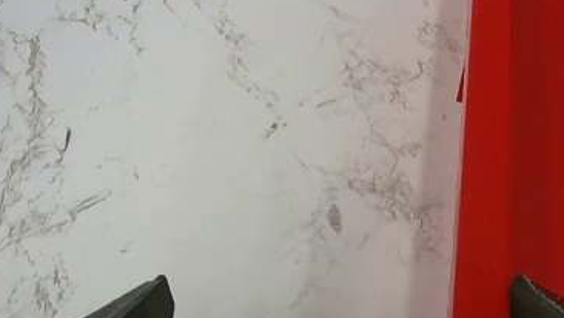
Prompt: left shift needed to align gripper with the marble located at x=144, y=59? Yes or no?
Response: yes

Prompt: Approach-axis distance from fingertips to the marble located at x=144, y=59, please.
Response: about 6.7 in

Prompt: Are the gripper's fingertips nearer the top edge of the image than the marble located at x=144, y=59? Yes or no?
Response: no

